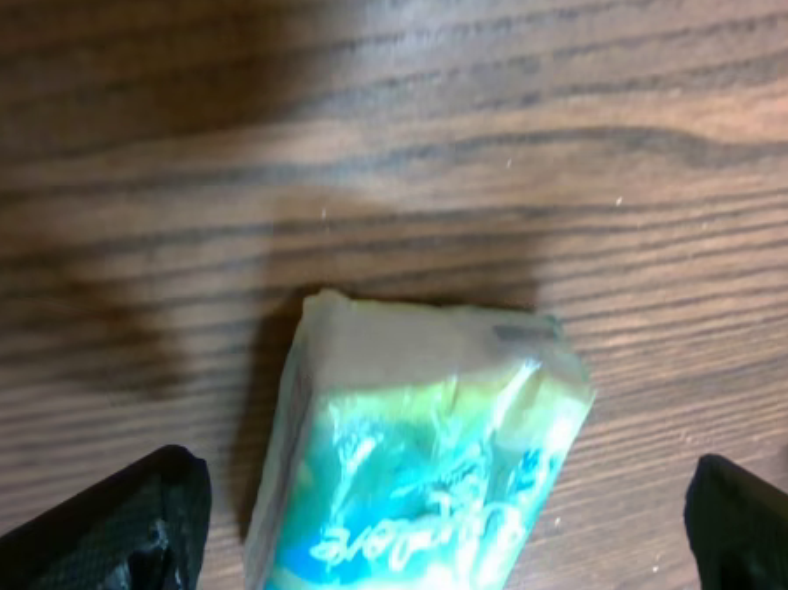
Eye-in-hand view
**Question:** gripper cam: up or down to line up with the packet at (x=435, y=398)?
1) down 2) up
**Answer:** 2

